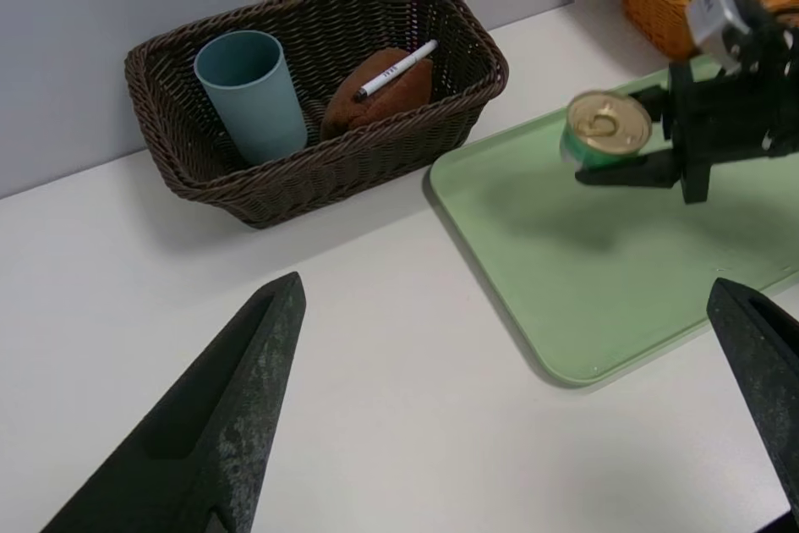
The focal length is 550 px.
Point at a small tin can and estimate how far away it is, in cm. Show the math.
Pixel: (606, 128)
Edges: (563, 130), (650, 130)
Apparent span = 650 − 563 = 87 px
True span ≈ 6.7 cm
Depth = focal length × true span / apparent span = 550 × 6.7 / 87 = 42.4 cm
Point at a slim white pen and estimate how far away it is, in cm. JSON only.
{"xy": [374, 85], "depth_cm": 46.6}
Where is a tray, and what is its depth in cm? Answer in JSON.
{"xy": [603, 259], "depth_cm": 48.6}
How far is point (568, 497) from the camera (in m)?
0.393
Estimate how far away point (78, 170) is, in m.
0.550
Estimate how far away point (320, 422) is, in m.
0.423
